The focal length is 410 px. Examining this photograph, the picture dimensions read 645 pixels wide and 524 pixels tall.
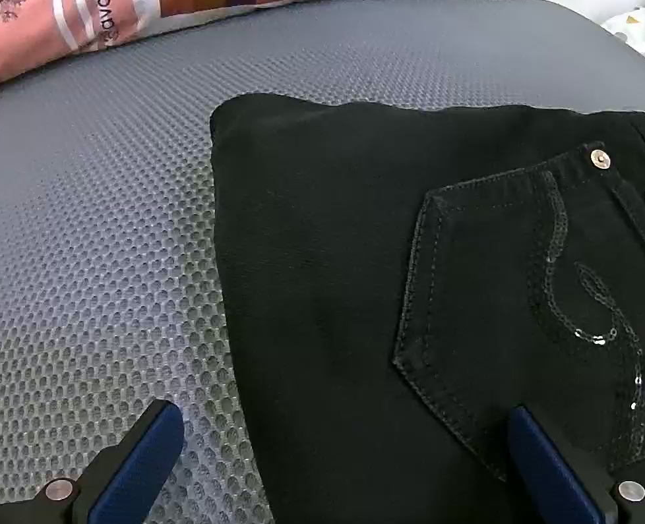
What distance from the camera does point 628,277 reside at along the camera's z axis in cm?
12.0

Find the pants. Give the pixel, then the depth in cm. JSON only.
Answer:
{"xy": [474, 268], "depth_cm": 13.0}

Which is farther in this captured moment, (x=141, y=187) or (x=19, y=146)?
(x=19, y=146)

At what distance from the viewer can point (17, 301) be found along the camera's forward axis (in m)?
0.15

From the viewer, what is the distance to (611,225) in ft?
0.43

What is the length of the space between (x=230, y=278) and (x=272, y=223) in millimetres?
24

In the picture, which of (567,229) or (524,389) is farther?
(567,229)

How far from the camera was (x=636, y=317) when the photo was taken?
112 millimetres

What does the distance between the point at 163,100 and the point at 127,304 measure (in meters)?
0.16

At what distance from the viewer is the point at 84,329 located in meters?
0.14

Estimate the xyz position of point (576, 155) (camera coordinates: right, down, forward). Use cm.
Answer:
(11.0, -4.9, 14.8)

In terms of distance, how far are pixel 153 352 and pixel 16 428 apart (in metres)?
0.07

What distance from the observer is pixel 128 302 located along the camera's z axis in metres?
0.15

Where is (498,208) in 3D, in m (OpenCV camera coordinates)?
(0.066, -0.021, 0.142)

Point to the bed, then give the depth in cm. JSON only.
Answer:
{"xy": [10, 268], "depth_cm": 16.2}

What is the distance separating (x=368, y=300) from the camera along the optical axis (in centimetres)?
12.4

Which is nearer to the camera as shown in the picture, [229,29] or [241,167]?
[241,167]

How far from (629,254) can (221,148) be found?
0.17 meters

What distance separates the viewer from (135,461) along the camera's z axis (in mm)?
80
